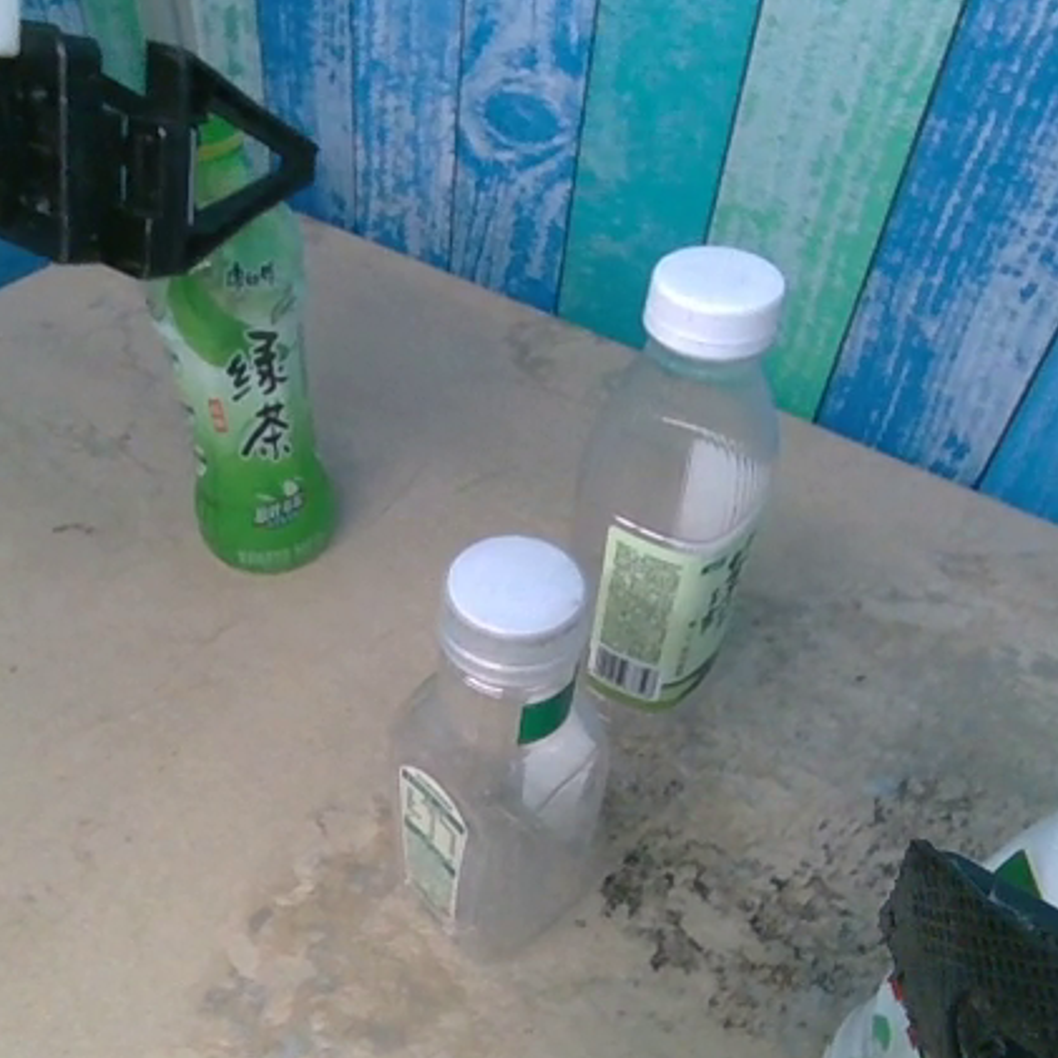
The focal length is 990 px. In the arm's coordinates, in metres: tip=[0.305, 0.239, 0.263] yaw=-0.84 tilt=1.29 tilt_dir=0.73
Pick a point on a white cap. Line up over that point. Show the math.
White cap: at (714, 300)
Spot straight below the gripper: below the picture
Gap right in the picture ≈ 0.090 m
Gap up in the picture ≈ 0.215 m
Picture right, in the arm's axes = (cos(yaw), sin(yaw)) = (cos(-0.84), sin(-0.84)) = (0.667, -0.745)
Picture up, in the arm's axes = (-sin(yaw), cos(yaw)) = (0.745, 0.667)
Move = gap right × picture right + gap up × picture up = 0.090 × (0.667, -0.745) + 0.215 × (0.745, 0.667) = (0.220, 0.076) m
New position = tip + move = (0.305, 0.239) + (0.220, 0.076) = (0.525, 0.315) m
Length of the move = √(0.220² + 0.076²) = 0.233 m
Lined up to begin with (within 0.02 m)? 0.233 ≥ 0.02, so no
